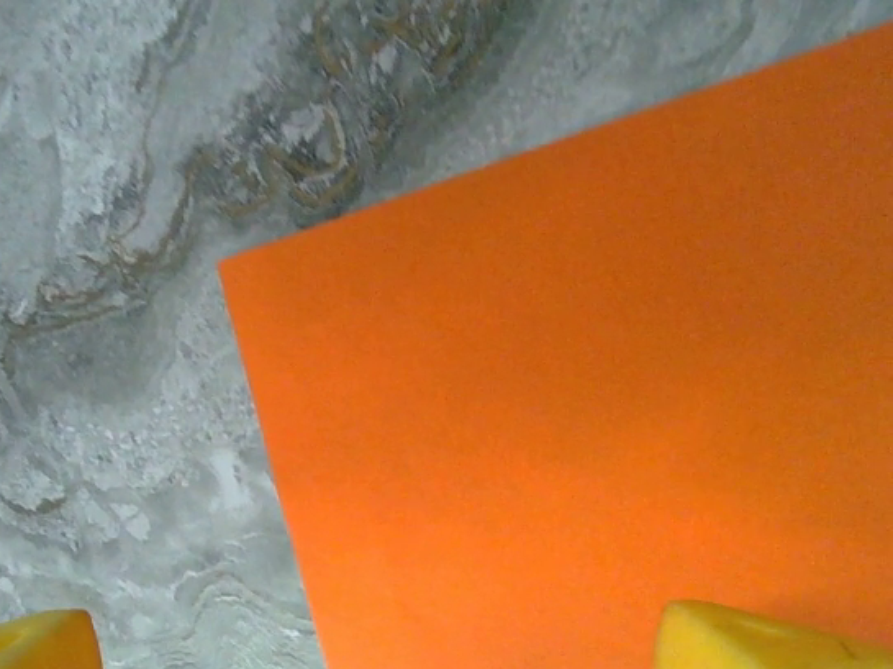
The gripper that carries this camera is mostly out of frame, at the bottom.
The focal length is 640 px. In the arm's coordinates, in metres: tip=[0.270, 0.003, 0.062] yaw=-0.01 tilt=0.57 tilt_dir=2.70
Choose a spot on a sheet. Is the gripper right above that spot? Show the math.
Sheet: at (582, 412)
Where the gripper would land: (496, 516)
Gap right in the image ~ 0.017 m
Gap up in the image ~ 0.025 m
Image right, in the arm's axes = (cos(yaw), sin(yaw)) = (cos(-0.01), sin(-0.01)) = (1.000, -0.010)
Image up, in the arm's axes = (-sin(yaw), cos(yaw)) = (0.010, 1.000)
Move = gap right * image right + gap up * image up = 0.017 * (1.000, -0.010) + 0.025 * (0.010, 1.000) = (0.017, 0.025) m
New position = tip + move = (0.270, 0.003) + (0.017, 0.025) = (0.287, 0.028) m
Length of the move = sqrt(0.017**2 + 0.025**2) = 0.030 m
Lined up (within 0.02 m)? 0.030 >= 0.02, so no
